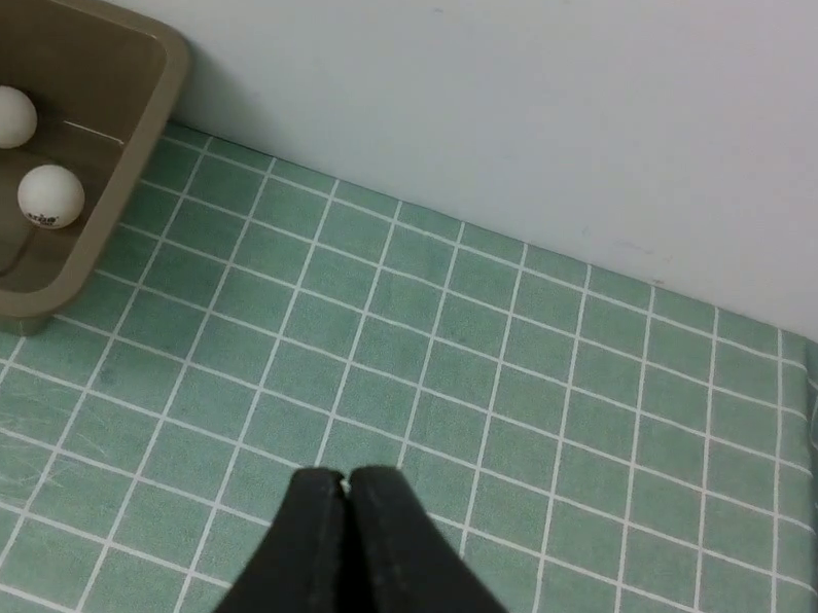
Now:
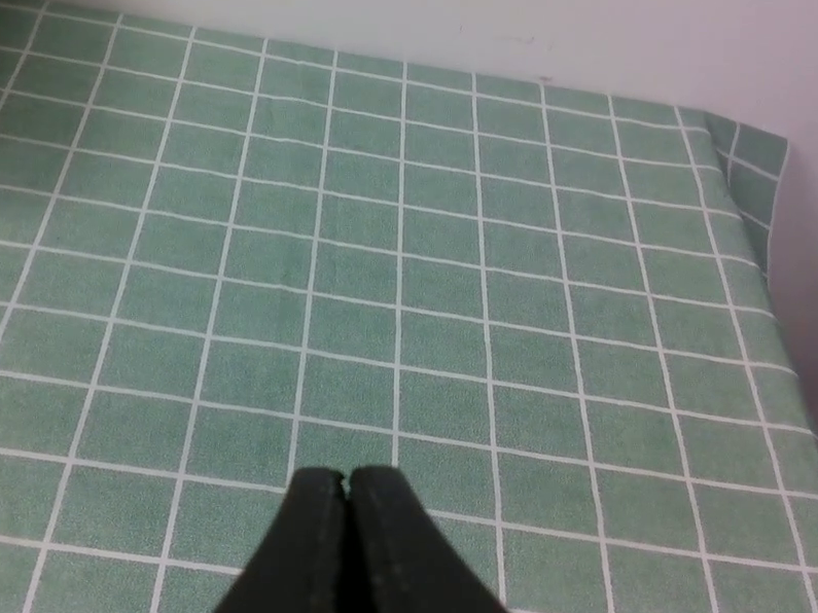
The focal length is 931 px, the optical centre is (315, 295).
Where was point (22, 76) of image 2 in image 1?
[176, 223]
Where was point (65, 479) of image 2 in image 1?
out of view
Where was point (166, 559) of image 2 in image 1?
out of view
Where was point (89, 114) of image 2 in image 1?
[228, 273]
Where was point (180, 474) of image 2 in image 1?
out of view
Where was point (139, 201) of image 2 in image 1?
[257, 377]
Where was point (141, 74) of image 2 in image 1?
[280, 231]
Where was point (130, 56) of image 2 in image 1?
[273, 209]
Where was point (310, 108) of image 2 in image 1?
[426, 289]
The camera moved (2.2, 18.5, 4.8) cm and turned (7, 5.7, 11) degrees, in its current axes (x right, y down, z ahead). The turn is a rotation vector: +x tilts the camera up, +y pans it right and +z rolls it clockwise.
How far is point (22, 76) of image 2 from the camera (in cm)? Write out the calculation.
Same point in image 1: (176, 223)
Lens distortion: small
With the camera's turn undone = (176, 223) rotated by (-7, -5.7, -11) degrees = (80, 373)
Disparity in y = 373 − 76 = 297 px
Pixels from centre = 373 − 295 = 78 px
Depth = (focal length × move down − pixels from centre × move ahead) / disparity = (931 × 18.5 − 78 × 4.8) / 297 = (17223.5 − 374.4) / 297 = 16849.1 / 297 = 56.7 cm
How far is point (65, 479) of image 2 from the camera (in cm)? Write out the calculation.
Same point in image 1: out of view, so can't triangulate
Depth by eye ≈ 40.0 cm
